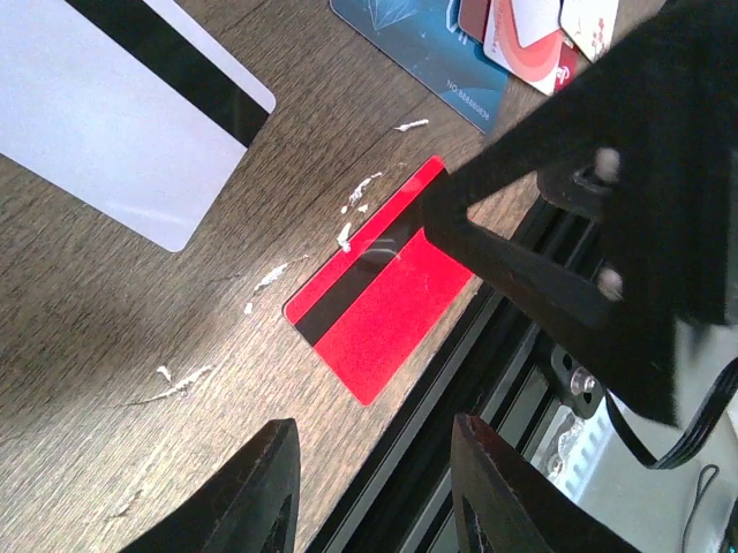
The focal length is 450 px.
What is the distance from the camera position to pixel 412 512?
196mm

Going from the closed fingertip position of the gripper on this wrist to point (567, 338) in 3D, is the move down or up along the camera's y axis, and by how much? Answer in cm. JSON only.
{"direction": "up", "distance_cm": 2.3}

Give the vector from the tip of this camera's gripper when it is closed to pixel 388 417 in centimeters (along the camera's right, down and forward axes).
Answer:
(0.5, 1.9, 8.2)

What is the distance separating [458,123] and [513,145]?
0.09m

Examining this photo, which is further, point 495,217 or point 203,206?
point 495,217

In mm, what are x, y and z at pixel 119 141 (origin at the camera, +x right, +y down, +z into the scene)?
(-62, -34, 109)

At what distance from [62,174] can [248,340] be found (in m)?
0.06

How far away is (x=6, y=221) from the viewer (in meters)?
0.10

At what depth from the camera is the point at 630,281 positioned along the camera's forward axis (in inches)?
3.02

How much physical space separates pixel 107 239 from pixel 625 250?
0.11 metres

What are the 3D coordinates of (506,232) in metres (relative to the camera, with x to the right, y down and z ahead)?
(0.061, -0.022, 0.208)

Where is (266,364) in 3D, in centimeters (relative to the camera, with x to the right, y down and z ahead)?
(-3.4, 2.6, 14.2)

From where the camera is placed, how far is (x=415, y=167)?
169 mm

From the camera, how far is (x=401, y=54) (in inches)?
6.20

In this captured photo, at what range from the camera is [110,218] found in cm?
11.1

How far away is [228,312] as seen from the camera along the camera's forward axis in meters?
0.13

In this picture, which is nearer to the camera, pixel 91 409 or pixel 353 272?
pixel 91 409

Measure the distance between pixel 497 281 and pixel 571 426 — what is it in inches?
7.30

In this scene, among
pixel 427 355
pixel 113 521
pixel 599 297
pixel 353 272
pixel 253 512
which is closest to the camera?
pixel 253 512

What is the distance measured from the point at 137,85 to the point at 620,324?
12.1cm

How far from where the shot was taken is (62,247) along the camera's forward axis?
0.10 metres

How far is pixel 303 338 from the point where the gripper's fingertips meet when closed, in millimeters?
60

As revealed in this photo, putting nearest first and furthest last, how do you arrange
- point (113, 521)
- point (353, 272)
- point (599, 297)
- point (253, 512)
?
point (253, 512), point (599, 297), point (113, 521), point (353, 272)

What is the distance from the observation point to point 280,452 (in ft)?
0.26

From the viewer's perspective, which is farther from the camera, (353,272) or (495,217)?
(495,217)

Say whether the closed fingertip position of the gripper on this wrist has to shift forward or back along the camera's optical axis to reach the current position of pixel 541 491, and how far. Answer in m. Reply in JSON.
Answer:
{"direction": "back", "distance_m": 0.034}

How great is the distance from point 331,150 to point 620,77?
94 millimetres
